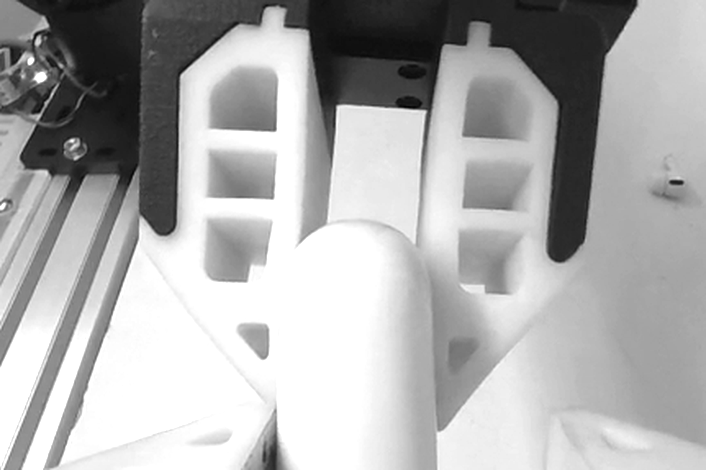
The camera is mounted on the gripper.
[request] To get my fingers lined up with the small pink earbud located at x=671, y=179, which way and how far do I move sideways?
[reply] 141 mm to the right
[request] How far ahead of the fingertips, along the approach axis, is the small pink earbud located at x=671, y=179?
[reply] 260 mm
